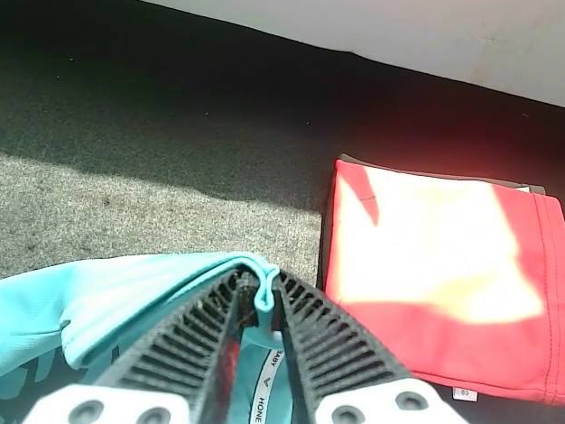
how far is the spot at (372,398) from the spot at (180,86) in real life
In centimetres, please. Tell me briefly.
Measured point to point, the spot at (180,86) and the spot at (372,398) are 33.9 cm apart.
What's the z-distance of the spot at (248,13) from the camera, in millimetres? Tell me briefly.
Seen from the camera, the spot at (248,13) lies at a depth of 399 mm.
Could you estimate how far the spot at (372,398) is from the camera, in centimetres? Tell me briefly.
In camera coordinates, the spot at (372,398) has a depth of 7.6 cm.
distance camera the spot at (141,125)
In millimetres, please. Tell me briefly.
The z-distance from the camera to the spot at (141,125) is 338 mm.
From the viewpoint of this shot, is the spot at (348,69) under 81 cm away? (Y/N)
Y
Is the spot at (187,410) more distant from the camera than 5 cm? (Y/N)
Y
